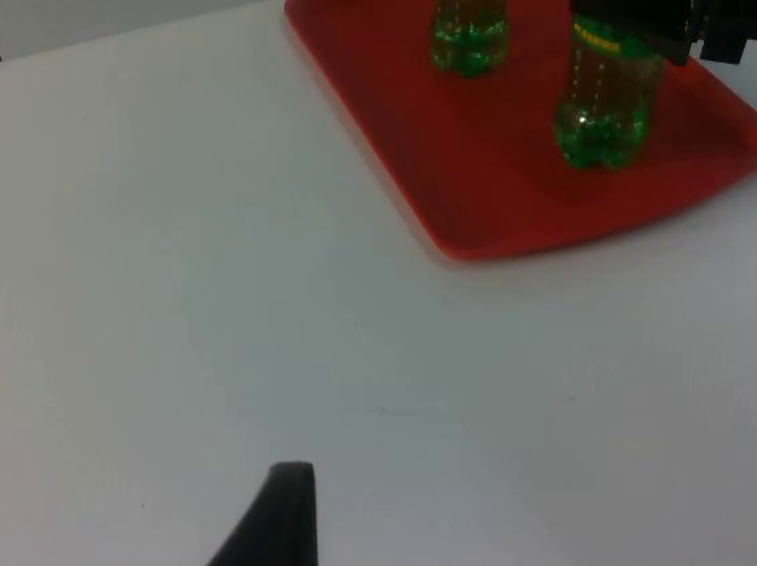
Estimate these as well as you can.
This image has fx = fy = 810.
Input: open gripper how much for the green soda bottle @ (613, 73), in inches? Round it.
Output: 2 inches
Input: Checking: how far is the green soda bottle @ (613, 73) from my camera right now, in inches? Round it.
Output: 20 inches
